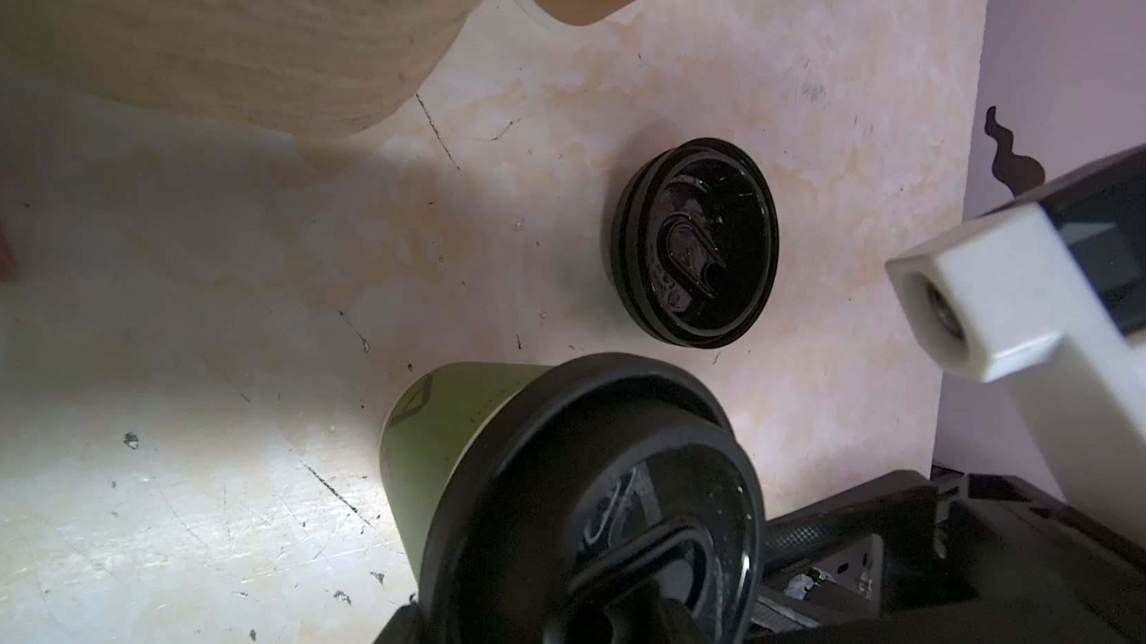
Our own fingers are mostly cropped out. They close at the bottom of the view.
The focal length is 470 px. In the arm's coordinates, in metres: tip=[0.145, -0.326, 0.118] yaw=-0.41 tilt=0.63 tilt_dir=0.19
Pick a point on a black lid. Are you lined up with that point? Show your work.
Black lid: pixel (580, 520)
Spot straight below the gripper: (532, 634)
Offset right in the image ≈ 0.002 m
Offset up in the image ≈ 0.028 m
Image right, in the arm's axes = (cos(yaw), sin(yaw)) = (cos(-0.41), sin(-0.41)) = (0.917, -0.399)
Image up, in the arm's axes = (-sin(yaw), cos(yaw)) = (0.399, 0.917)
Move = offset right × image right + offset up × image up = 0.002 × (0.917, -0.399) + 0.028 × (0.399, 0.917) = (0.013, 0.025) m
Goal = tip + move = (0.145, -0.326) + (0.013, 0.025) = (0.158, -0.301) m
Length of the move = √(0.013² + 0.025²) = 0.028 m
Lined up (within 0.02 m)? 0.028 ≥ 0.02, so no
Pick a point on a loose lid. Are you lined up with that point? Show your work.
Loose lid: pixel (698, 242)
Spot straight below the gripper: (532, 634)
Offset right in the image ≈ 0.154 m
Offset up in the image ≈ 0.093 m
Image right, in the arm's axes = (cos(yaw), sin(yaw)) = (cos(-0.41), sin(-0.41)) = (0.917, -0.399)
Image up, in the arm's axes = (-sin(yaw), cos(yaw)) = (0.399, 0.917)
Move = offset right × image right + offset up × image up = 0.154 × (0.917, -0.399) + 0.093 × (0.399, 0.917) = (0.178, 0.024) m
Goal = tip + move = (0.145, -0.326) + (0.178, 0.024) = (0.323, -0.302) m
Length of the move = √(0.178² + 0.024²) = 0.180 m
Lined up (within 0.02 m)? 0.180 ≥ 0.02, so no
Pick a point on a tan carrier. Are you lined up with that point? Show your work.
Tan carrier: pixel (205, 41)
Spot straight below the gripper: (532, 634)
Offset right in the image ≈ -0.049 m
Offset up in the image ≈ 0.105 m
Image right, in the arm's axes = (cos(yaw), sin(yaw)) = (cos(-0.41), sin(-0.41)) = (0.917, -0.399)
Image up, in the arm's axes = (-sin(yaw), cos(yaw)) = (0.399, 0.917)
Move = offset right × image right + offset up × image up = -0.049 × (0.917, -0.399) + 0.105 × (0.399, 0.917) = (-0.003, 0.116) m
Goal = tip + move = (0.145, -0.326) + (-0.003, 0.116) = (0.142, -0.210) m
Length of the move = √((-0.003)² + 0.116²) = 0.116 m
Lined up (within 0.02 m)? 0.116 ≥ 0.02, so no
